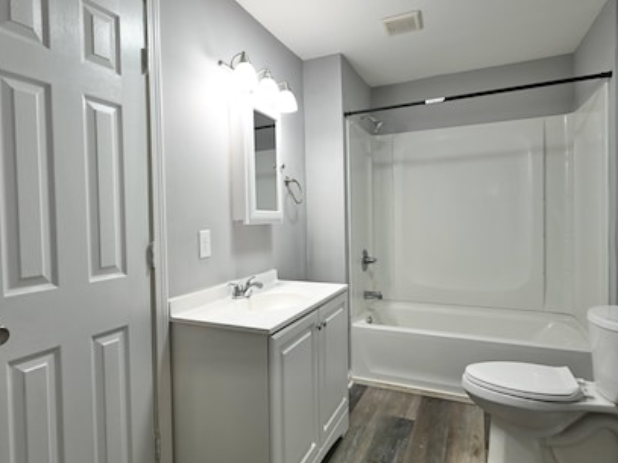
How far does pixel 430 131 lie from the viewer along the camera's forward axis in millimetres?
3238

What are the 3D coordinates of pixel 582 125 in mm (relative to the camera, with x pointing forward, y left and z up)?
(2637, -1856, 731)

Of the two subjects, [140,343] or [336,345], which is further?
[336,345]

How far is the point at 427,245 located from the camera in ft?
10.8

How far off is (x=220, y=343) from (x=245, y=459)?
425mm

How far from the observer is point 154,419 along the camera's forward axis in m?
1.39

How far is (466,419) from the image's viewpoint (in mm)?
2256

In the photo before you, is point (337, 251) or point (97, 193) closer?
point (97, 193)

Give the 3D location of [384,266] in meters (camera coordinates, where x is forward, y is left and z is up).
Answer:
(3.40, -0.67, -0.32)

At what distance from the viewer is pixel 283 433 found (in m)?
1.39

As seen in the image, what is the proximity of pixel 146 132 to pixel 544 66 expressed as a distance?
305 cm

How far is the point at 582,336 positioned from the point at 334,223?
184 cm

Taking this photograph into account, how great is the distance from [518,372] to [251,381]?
4.36 ft

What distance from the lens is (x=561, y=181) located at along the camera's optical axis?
2.93m

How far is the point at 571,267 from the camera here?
2873mm

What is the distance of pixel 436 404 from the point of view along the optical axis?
8.02 feet

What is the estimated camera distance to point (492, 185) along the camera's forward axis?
311cm

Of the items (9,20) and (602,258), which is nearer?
(9,20)

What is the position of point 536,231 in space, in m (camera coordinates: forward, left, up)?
(3.00, -1.77, 0.00)

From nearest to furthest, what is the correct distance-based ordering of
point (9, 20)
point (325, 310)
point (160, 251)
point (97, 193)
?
1. point (9, 20)
2. point (97, 193)
3. point (160, 251)
4. point (325, 310)

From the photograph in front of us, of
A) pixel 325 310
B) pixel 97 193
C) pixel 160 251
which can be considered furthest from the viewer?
pixel 325 310

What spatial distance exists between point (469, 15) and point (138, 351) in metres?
2.51

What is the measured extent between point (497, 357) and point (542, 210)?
4.24ft
